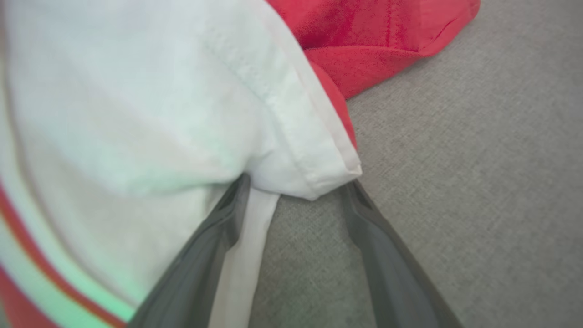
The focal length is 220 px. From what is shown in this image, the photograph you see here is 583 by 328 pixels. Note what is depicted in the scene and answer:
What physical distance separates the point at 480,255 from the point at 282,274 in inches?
3.19

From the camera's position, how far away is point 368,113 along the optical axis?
120mm

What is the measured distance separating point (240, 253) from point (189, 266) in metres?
0.03

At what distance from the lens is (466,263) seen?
3.37 inches

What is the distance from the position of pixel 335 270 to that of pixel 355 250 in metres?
0.01

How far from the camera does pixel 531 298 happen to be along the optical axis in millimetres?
79

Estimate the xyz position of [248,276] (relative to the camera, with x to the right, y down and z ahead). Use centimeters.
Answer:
(-1.7, 4.1, 8.6)

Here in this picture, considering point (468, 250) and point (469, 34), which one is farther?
point (469, 34)

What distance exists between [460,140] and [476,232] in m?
0.05

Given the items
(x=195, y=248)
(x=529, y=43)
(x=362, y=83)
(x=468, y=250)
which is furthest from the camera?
(x=529, y=43)

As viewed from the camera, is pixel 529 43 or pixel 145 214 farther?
pixel 529 43

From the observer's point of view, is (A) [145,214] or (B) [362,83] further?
(B) [362,83]

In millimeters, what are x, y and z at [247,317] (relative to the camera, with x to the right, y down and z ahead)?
(-17, 54, 81)

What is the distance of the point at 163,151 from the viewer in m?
0.10

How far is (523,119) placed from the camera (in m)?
0.12

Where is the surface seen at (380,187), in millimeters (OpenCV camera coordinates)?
(40, 6, 100)

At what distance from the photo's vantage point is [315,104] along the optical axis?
0.268ft

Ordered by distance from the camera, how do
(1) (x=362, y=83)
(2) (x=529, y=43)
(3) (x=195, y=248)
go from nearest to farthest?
(3) (x=195, y=248) < (1) (x=362, y=83) < (2) (x=529, y=43)

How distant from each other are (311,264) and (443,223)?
0.06 meters

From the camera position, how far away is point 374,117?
4.66 inches

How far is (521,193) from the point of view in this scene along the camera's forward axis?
97mm

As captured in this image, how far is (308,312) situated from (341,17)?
139 millimetres

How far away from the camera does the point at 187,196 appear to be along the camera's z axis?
0.10 m
